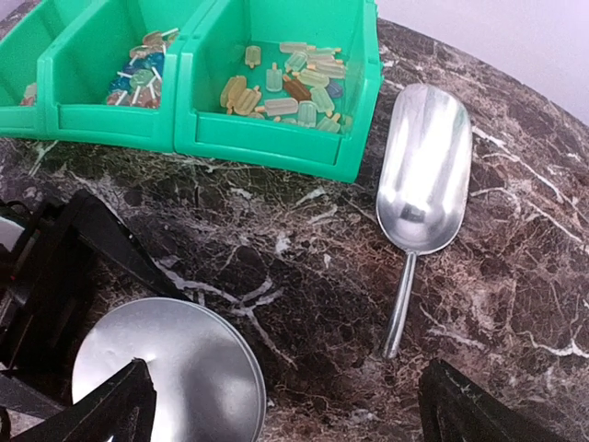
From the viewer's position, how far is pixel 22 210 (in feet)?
0.674

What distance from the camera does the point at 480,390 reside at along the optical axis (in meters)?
0.067

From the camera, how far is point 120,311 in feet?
0.382

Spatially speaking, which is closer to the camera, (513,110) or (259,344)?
(259,344)

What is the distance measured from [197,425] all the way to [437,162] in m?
0.193

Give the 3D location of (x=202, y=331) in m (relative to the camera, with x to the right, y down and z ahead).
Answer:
(-0.032, 0.042, 0.114)

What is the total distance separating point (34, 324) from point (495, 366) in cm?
29.5

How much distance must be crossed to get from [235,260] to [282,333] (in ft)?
0.181

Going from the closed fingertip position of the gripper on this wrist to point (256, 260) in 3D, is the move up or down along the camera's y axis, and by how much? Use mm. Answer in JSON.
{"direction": "up", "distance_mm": 27}

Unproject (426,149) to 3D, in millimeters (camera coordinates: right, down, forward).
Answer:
(90, -46, 185)

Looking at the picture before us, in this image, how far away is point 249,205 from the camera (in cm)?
21.5

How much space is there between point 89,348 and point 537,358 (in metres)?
0.290

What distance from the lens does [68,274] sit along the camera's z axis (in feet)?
0.485

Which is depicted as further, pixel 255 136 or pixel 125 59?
pixel 125 59

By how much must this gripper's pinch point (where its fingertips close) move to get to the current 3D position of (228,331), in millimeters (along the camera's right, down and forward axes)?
(-22, -10, 21)

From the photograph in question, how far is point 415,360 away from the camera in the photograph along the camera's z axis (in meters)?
0.176

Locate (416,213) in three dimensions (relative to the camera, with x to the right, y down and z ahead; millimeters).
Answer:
(84, -6, 192)

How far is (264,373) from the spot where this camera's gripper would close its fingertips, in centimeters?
8.7

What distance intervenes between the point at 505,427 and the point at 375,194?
18.7 centimetres

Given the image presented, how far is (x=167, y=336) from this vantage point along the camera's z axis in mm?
113

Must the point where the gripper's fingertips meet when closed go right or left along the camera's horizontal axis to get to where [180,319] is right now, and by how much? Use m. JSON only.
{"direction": "left", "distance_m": 0.042}

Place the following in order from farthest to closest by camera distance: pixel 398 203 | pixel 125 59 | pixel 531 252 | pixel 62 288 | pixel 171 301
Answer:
pixel 125 59 → pixel 531 252 → pixel 398 203 → pixel 62 288 → pixel 171 301

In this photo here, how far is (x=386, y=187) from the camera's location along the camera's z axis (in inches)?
7.24

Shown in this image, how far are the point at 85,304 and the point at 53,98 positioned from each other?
0.516 feet

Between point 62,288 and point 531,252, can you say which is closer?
point 62,288

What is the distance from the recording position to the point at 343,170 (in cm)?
19.2

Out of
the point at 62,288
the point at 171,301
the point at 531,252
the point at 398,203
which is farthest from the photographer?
the point at 531,252
